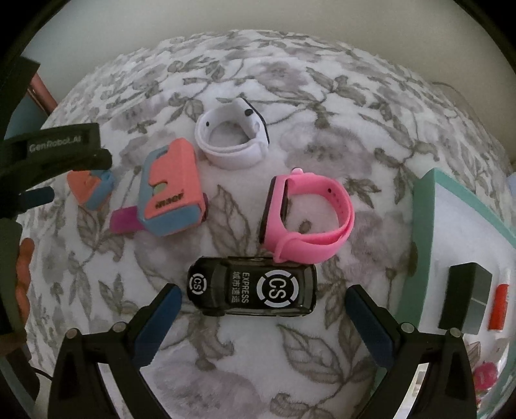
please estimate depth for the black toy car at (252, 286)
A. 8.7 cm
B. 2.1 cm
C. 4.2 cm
A
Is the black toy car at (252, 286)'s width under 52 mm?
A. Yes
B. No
A
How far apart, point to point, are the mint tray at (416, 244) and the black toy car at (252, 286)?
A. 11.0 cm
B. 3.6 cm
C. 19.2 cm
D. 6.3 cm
A
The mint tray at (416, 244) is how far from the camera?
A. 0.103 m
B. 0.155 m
A
